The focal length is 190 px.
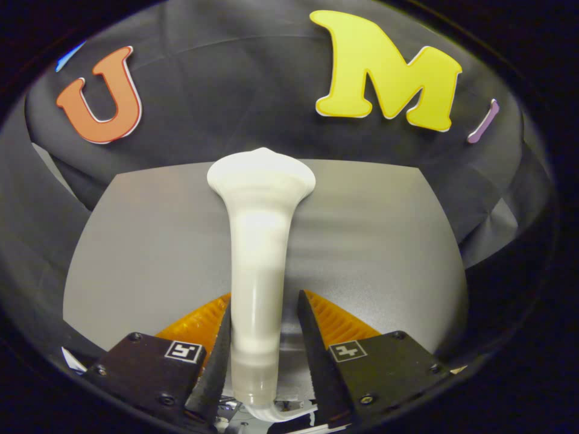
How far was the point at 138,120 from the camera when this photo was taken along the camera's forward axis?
259 millimetres

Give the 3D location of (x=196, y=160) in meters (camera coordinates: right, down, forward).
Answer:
(-0.217, -0.156, 0.408)

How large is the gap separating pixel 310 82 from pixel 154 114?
31.3cm

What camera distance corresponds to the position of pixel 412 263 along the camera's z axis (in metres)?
0.143

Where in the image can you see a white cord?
[286, 415]

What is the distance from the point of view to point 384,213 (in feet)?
0.580

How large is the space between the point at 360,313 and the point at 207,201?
0.177 meters

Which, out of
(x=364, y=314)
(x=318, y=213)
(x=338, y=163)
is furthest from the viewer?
(x=338, y=163)

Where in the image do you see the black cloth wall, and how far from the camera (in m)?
[217, 90], 0.255 m

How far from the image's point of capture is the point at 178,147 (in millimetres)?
356

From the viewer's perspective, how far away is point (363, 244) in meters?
0.155

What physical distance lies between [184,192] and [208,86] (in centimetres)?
24.6

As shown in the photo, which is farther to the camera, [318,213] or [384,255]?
[318,213]

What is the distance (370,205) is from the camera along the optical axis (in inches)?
7.16

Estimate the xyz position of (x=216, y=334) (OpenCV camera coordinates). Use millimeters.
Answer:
(-36, 71, 78)

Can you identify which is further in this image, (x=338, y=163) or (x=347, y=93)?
(x=347, y=93)

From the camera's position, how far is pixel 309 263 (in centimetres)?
14.4

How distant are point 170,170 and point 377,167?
0.868ft

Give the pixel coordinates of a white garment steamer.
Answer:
(260, 241)

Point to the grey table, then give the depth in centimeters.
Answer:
(151, 254), 14.0 centimeters

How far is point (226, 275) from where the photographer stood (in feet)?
0.447
